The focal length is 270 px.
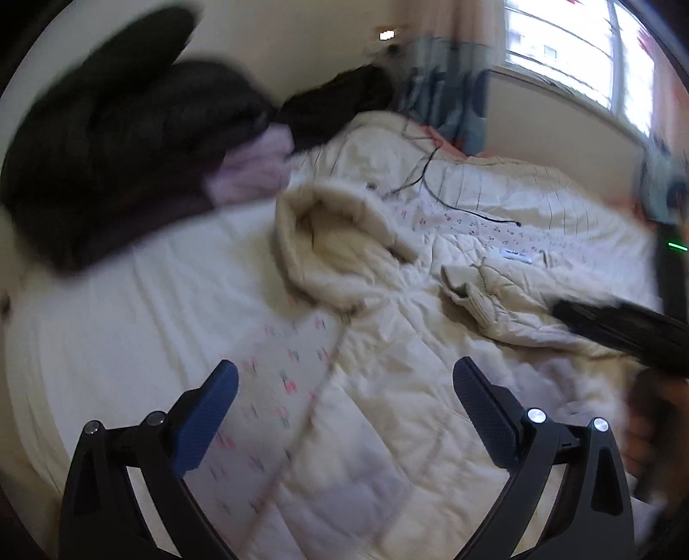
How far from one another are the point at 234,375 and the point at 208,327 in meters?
0.142

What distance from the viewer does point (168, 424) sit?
0.202 feet

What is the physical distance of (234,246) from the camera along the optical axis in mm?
286

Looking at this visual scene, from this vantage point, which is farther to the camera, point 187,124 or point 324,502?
point 187,124

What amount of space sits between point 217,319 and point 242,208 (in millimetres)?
167

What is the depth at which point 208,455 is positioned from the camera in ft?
0.516

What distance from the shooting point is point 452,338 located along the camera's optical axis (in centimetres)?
25.8

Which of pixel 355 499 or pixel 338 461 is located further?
pixel 338 461

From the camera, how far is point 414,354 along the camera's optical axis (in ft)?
0.793

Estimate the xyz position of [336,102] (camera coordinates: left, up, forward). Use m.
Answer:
(0.029, 0.573, 0.667)

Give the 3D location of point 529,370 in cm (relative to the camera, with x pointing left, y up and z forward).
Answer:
(-19.4, -8.6, 22.2)

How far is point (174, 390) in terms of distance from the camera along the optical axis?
177mm

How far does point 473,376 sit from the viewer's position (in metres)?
0.094

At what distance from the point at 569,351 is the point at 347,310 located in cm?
27.9

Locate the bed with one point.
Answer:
[108, 301]

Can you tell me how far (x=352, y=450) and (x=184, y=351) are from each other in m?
0.162

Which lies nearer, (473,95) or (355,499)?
(355,499)

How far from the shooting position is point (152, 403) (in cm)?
15.8
